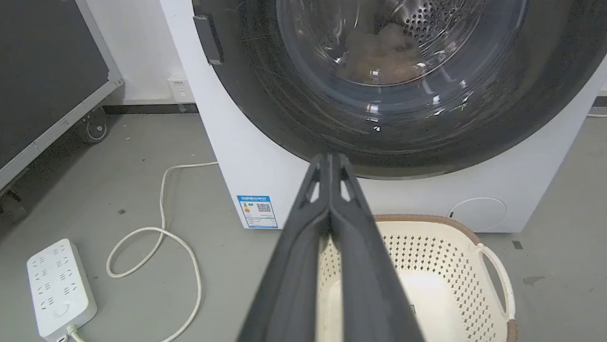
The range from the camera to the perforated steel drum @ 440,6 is 35 cm.
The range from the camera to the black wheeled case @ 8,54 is 76 cm.
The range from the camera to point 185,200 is 85 cm.
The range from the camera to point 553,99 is 33 cm.
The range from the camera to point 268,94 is 43 cm.
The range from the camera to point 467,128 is 39 cm.
